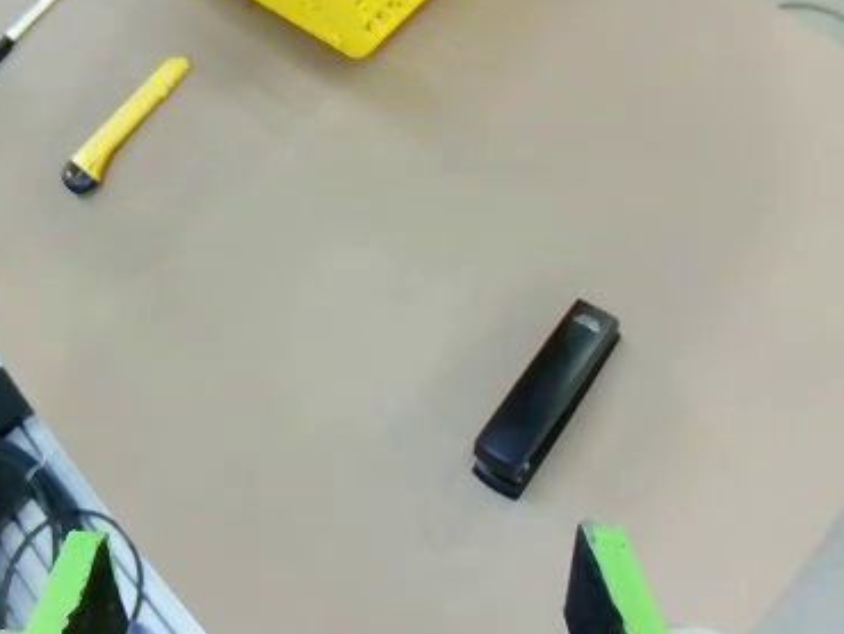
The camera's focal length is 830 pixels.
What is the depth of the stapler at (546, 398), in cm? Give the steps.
Real span: about 3.4 cm
Edge pixels: (519, 381), (570, 414)
Span in pixels = sqrt((570 - 519)^2 + (414 - 381)^2) = 61 px
Distance from the camera = focal length * real span / span in pixels = 830 * 3.4 / 61 = 46.3 cm
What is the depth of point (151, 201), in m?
0.681
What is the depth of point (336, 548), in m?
0.512
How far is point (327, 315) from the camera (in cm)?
57.3
